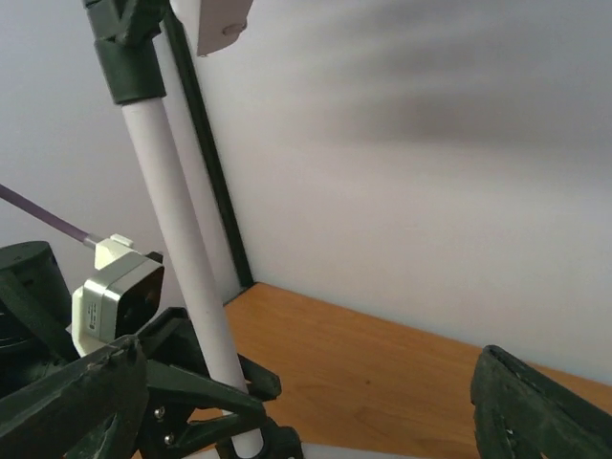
Which is further off, point (446, 299) or point (597, 365)?

point (446, 299)

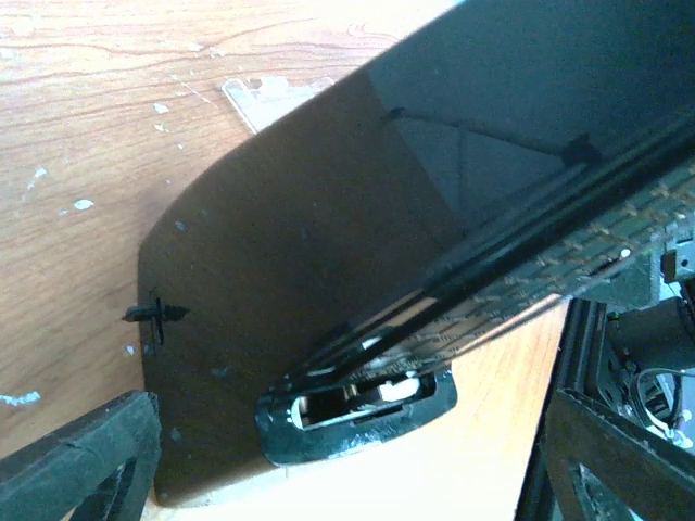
Which is further off, point (50, 326) or point (377, 373)?

point (50, 326)

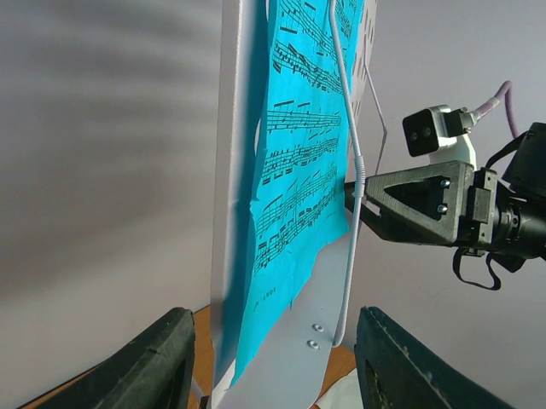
Which is further off, point (270, 169) or point (18, 203)?

point (18, 203)

